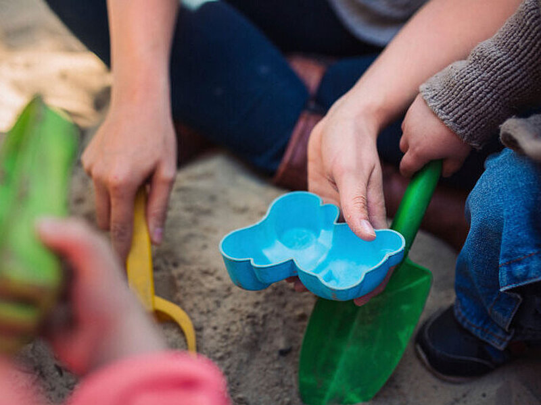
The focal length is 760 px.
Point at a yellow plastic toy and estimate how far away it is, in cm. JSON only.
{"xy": [146, 275], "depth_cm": 55.8}
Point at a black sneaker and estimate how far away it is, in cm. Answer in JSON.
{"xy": [456, 349], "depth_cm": 56.4}
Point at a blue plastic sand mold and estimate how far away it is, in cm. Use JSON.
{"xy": [309, 250], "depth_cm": 53.3}
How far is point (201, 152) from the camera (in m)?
0.771
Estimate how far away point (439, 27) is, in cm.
56.9
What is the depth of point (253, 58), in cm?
68.8
